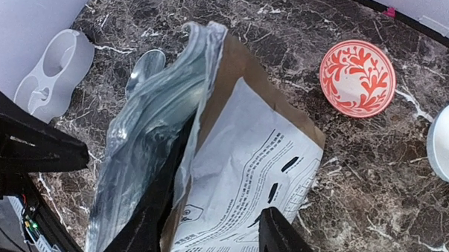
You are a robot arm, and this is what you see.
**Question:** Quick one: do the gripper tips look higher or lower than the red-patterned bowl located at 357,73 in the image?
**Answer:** Lower.

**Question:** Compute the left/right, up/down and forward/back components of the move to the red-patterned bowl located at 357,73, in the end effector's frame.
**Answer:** 23.1 cm right; 3.9 cm down; 26.5 cm forward.

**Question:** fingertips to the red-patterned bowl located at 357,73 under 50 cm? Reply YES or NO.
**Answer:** YES.

